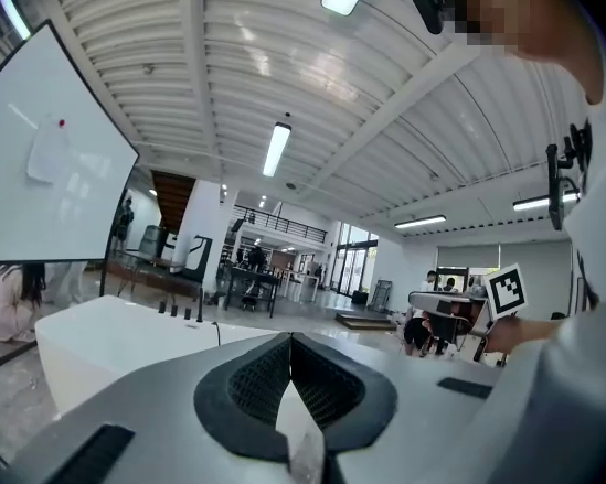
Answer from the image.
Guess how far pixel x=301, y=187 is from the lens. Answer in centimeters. 372.6cm
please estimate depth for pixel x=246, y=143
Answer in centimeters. 246.4cm
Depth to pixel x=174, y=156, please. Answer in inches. 114.6in
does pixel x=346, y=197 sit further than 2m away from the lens Yes
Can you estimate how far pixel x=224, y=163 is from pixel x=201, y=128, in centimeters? 105.3cm
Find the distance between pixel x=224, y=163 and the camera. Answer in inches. 124.1in
